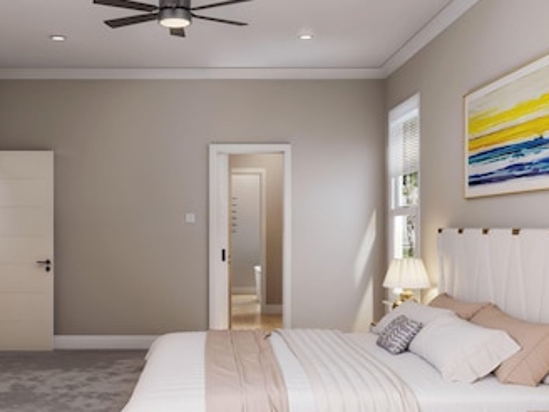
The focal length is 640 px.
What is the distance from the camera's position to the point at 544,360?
3221 millimetres

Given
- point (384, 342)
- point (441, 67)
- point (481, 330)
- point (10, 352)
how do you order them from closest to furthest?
point (481, 330)
point (384, 342)
point (441, 67)
point (10, 352)

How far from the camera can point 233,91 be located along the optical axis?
269 inches

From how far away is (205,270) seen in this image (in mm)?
6736

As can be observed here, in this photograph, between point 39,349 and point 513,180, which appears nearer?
point 513,180

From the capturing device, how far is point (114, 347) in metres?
6.57

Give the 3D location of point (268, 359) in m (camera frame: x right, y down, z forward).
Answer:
(-0.04, 0.88, 3.66)

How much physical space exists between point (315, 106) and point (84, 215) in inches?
107

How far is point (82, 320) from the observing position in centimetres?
655

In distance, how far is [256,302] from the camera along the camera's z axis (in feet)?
34.8

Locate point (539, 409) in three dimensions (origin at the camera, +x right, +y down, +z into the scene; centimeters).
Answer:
(121, 94, 306)

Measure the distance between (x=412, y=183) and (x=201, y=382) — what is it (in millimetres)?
3706

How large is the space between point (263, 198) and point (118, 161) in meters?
3.25

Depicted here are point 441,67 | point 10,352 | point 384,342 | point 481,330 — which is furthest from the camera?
point 10,352

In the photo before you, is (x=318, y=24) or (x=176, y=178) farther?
(x=176, y=178)

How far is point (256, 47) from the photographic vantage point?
598 cm

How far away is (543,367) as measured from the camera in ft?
10.5

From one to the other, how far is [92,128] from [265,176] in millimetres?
3693

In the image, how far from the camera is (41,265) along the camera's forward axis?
6.43 metres

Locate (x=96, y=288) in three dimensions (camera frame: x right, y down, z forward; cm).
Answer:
(-189, 87, 658)

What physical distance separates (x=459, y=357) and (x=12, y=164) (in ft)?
16.2

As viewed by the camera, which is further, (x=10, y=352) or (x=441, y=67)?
(x=10, y=352)

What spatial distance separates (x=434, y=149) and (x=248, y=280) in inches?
265
